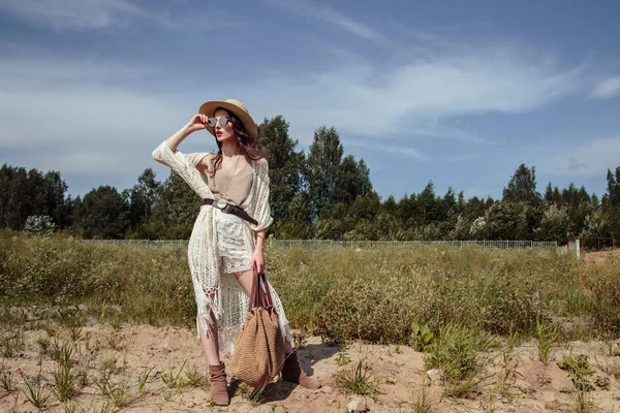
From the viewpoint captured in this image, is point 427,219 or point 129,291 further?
point 427,219

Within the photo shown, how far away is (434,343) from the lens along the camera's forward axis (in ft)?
14.2

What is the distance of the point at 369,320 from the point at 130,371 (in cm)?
222

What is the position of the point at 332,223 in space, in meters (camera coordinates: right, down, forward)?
(1.52, 1.17, 34.59)

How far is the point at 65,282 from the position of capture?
24.1ft

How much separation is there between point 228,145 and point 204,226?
68cm

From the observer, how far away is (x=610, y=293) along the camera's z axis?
6.07 m

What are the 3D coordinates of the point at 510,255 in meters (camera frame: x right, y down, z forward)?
(5.26, 1.28, 13.23)

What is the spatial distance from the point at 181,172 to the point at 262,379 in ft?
5.27

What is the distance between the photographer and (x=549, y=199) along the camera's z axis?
6328 cm

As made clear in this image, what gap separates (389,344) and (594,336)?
234cm

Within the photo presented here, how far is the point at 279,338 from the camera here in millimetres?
3678

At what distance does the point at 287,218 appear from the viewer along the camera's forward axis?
39.9m

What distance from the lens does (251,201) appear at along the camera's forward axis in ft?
12.8

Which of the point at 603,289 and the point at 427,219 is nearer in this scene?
the point at 603,289

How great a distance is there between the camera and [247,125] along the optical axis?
3945mm

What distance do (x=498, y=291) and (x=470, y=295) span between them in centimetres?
36

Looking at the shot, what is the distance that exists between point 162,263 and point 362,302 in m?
4.60

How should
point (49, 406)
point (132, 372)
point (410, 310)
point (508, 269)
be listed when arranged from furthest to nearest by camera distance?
point (508, 269)
point (410, 310)
point (132, 372)
point (49, 406)

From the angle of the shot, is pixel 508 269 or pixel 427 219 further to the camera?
pixel 427 219

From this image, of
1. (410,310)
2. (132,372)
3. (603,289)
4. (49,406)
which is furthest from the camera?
(603,289)

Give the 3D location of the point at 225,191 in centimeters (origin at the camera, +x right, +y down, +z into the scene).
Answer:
(-64, -11, 383)

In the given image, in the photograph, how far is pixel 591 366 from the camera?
445 centimetres
